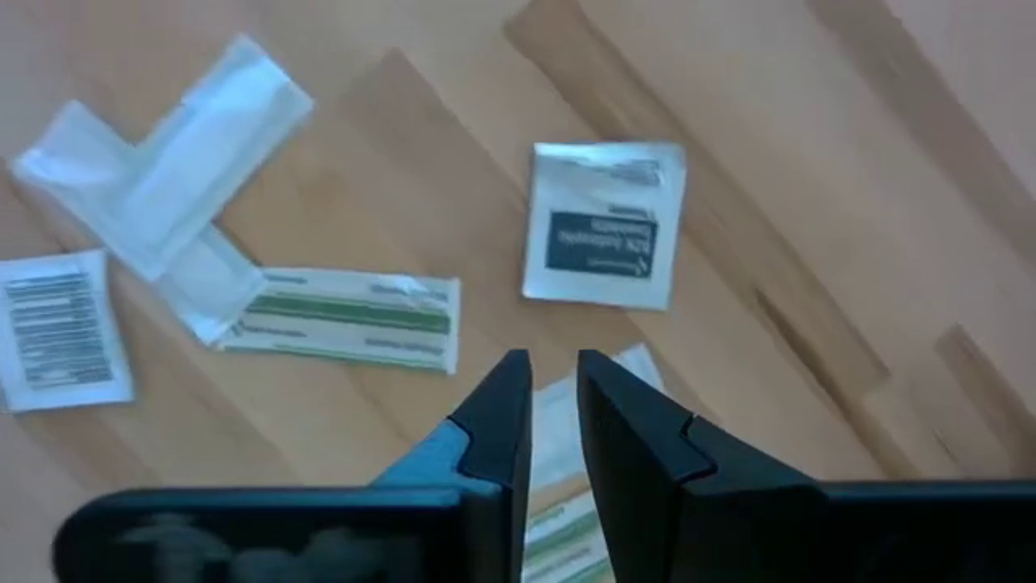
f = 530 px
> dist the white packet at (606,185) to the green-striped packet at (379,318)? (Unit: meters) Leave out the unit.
0.093
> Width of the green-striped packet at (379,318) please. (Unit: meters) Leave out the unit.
0.032
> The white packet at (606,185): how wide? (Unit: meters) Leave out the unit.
0.050
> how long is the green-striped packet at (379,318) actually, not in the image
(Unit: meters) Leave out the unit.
0.076
